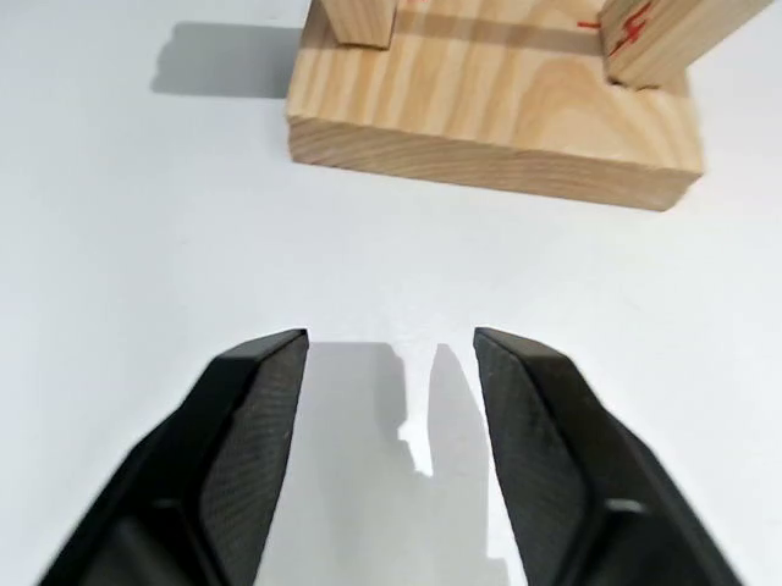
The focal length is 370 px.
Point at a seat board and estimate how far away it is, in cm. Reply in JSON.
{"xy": [489, 136], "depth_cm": 13.4}
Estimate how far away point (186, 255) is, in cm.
14.0
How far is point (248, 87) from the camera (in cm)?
16.0
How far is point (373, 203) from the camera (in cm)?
14.8
